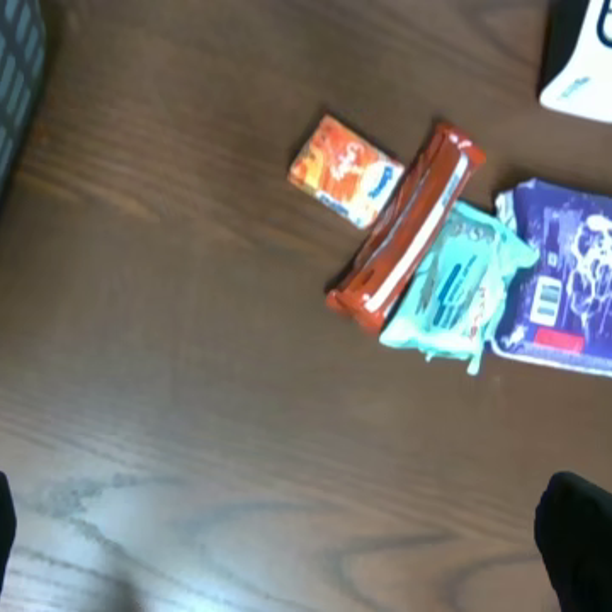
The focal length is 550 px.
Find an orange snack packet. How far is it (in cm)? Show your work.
Location: (342, 170)
Opposite edges: (304, 145), (386, 200)
Apparent span = sqrt((386 - 304)^2 + (200 - 145)^2) = 99 px
Physical span: about 7.4 cm
Depth = focal length * physical span / apparent span = 550 * 7.4 / 99 = 41.1 cm
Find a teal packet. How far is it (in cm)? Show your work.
Location: (447, 315)
Opposite edges: (426, 357), (499, 221)
Apparent span = sqrt((499 - 426)^2 + (357 - 221)^2) = 154 px
Physical span: about 12.0 cm
Depth = focal length * physical span / apparent span = 550 * 12.0 / 154 = 42.9 cm
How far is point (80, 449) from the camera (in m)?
0.405
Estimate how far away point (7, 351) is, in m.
0.403
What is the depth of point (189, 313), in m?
0.422
